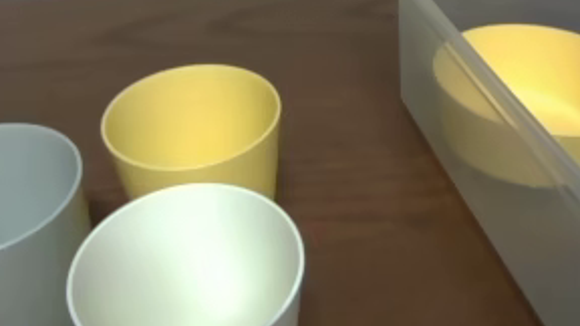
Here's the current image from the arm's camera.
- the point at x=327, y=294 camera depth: 309 mm
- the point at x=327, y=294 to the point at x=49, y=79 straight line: 271 mm
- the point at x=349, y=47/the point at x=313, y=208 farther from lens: the point at x=349, y=47
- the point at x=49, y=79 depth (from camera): 466 mm
